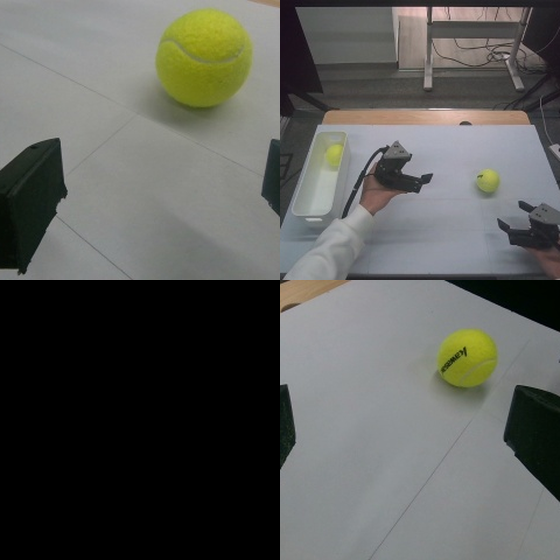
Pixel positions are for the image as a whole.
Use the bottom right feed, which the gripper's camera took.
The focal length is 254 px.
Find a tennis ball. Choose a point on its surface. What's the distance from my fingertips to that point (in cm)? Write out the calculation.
Where the fingertips would meet: pixel (394, 409), depth ~ 10.8 cm
Tennis ball: pixel (468, 356), depth ~ 26.4 cm
Ahead = object depth - fingertip depth = 26.4 - 10.8 = 15.6 cm
Right of the fingertips ~ 8.4 cm
Down from the fingertips ~ -6.2 cm
Total distance = sqrt(ahead**2 + right**2 + down**2) = sqrt(15.6**2 + 8.4**2 + (-6.2)**2) = 18.8 cm
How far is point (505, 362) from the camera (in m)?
0.35
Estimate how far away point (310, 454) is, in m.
0.23
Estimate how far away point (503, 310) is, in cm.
44.0
